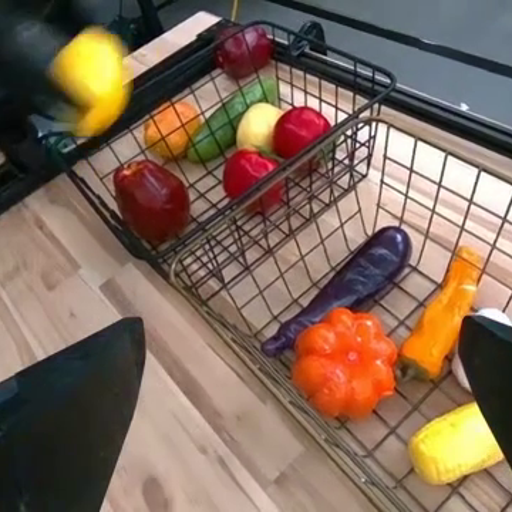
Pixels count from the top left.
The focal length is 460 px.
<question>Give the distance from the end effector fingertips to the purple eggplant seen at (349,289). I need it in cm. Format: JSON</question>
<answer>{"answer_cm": 29.8}</answer>
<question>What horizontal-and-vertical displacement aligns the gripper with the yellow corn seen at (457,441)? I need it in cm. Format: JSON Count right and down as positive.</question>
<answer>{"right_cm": 11.7, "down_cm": 16.6}</answer>
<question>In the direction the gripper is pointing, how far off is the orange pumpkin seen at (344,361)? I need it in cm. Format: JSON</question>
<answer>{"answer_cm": 19.2}</answer>
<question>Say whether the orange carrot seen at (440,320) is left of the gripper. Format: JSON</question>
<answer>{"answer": false}</answer>
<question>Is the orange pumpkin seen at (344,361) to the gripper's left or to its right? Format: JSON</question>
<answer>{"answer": "right"}</answer>
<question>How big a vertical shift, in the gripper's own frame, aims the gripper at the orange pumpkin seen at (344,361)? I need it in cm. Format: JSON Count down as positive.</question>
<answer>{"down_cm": 13.3}</answer>
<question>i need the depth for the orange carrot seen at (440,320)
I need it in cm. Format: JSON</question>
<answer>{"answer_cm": 36.4}</answer>
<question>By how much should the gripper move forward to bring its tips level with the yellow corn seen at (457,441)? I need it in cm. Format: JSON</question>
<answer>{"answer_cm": 14.8}</answer>
